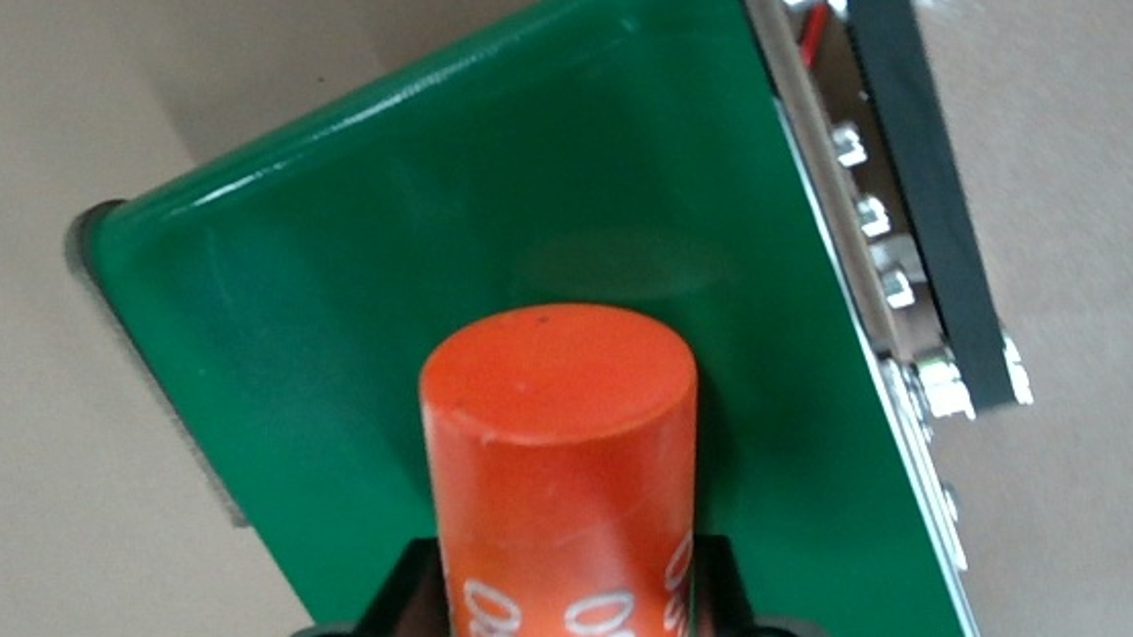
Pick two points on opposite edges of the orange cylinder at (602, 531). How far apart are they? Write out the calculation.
Physical span: about 4.5 cm
Edges: (439, 531), (693, 531)
Span in the image = 693 - 439 = 254 px
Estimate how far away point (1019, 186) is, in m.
0.194
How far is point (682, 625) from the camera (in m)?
0.148
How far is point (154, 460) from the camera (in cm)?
28.8
